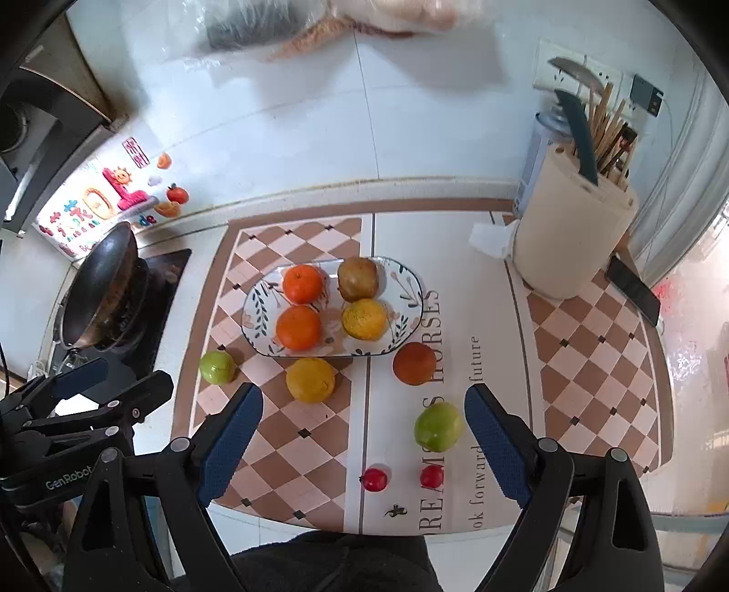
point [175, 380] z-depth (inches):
16.4
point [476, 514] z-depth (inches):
10.5
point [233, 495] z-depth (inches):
12.4
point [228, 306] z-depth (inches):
18.5
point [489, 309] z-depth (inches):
15.5
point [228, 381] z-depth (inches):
15.2
